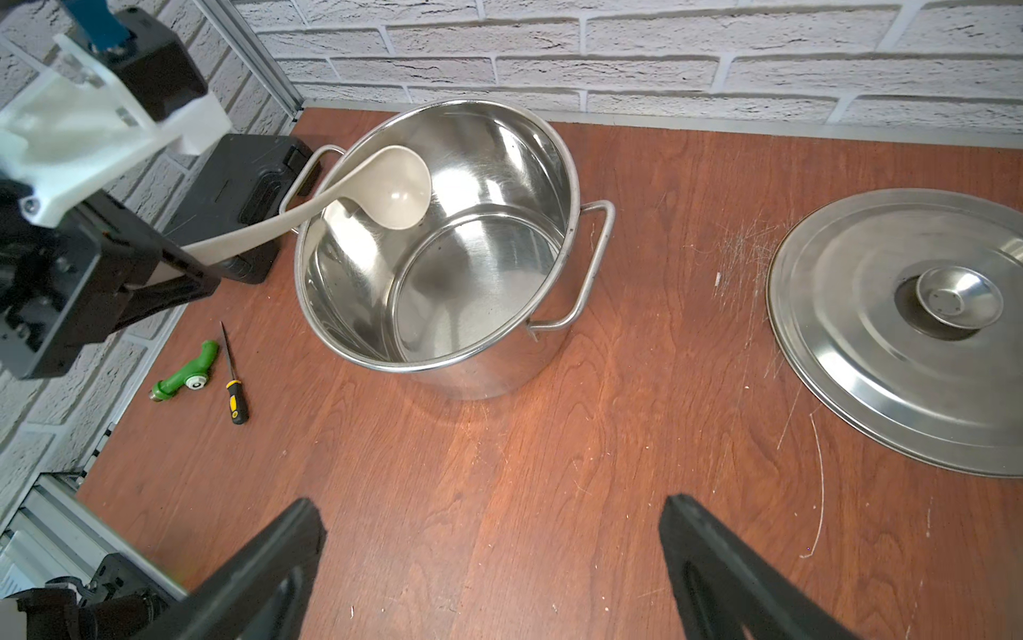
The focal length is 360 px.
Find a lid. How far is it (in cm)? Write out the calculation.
Pixel: (896, 278)
Edge pixels: (895, 189), (895, 448)
Size in pixels = 448 − 189 = 259 px
True size ≈ 25.3 cm
Distance from the camera = focal length × true size / size in pixels = 360 × 25.3 / 259 = 35.2 cm
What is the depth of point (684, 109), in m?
0.499
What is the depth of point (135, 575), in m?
0.431
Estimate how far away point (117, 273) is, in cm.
16.3
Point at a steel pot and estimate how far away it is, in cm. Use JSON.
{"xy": [421, 301], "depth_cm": 47.2}
